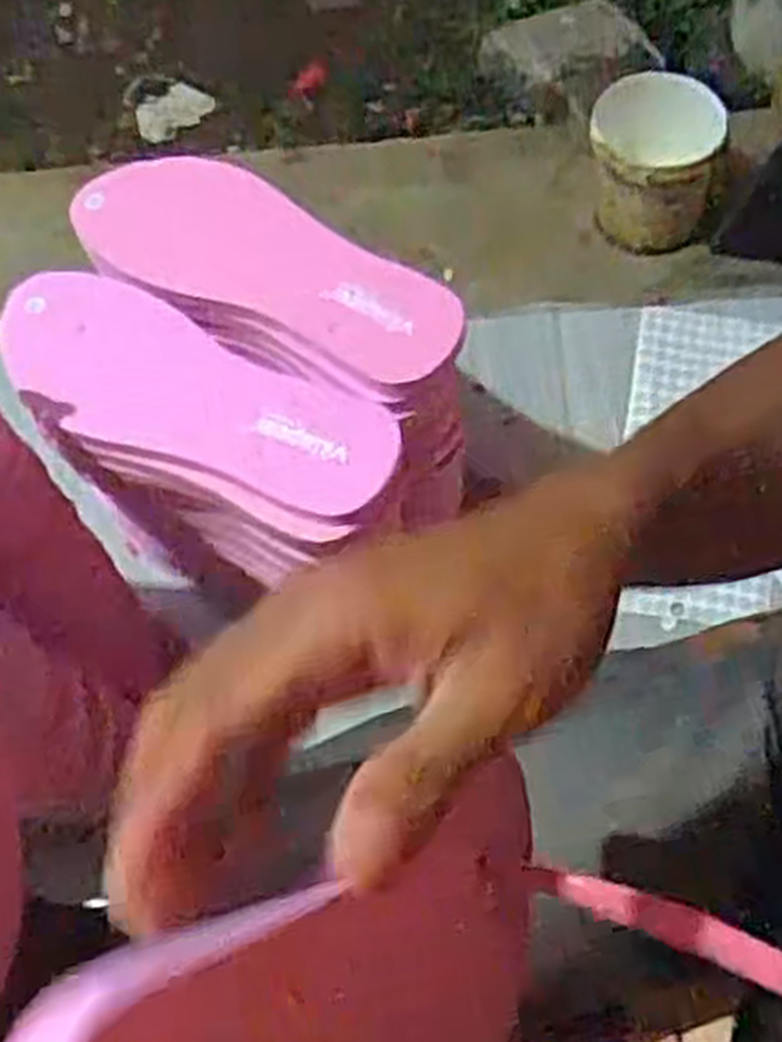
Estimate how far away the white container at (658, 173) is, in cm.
106.9
